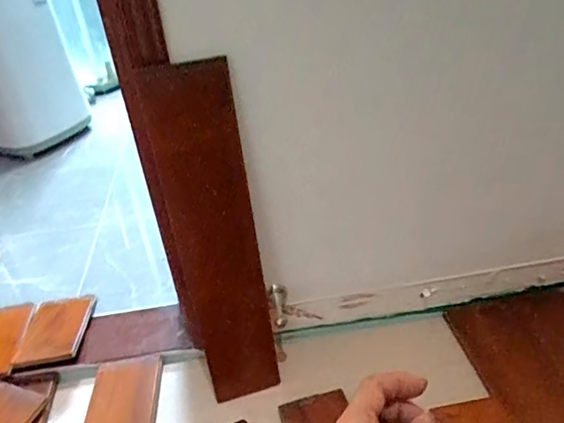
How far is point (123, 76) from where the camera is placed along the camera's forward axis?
2.181 feet

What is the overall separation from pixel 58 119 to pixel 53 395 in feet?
4.84

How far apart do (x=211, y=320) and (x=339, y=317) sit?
0.30 m

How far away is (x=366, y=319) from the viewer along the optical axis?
3.391 feet

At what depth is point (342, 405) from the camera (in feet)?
2.85

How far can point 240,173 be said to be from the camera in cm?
73.1

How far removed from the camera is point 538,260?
103.2 cm

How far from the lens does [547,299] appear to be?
1.08m

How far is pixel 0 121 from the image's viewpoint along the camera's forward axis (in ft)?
6.58

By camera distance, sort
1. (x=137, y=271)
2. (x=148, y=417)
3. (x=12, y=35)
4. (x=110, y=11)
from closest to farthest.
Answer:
(x=110, y=11)
(x=148, y=417)
(x=137, y=271)
(x=12, y=35)

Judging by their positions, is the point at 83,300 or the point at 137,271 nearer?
the point at 83,300

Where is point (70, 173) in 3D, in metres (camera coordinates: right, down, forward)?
(-0.937, -0.170, 2.092)

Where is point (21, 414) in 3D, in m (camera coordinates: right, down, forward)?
(-0.490, 0.382, 0.888)

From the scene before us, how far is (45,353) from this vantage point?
101.1 centimetres

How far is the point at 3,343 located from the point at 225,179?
2.349 feet

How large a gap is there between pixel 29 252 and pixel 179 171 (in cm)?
97.9

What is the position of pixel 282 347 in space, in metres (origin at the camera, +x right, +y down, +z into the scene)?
(0.002, 0.288, 1.000)

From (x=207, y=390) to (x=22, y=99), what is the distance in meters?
1.63

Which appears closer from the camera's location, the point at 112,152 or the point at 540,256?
the point at 540,256

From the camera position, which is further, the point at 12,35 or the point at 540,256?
the point at 12,35

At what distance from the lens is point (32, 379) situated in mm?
980

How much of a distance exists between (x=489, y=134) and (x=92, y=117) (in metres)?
1.93

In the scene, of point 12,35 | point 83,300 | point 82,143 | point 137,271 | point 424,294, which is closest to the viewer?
point 424,294
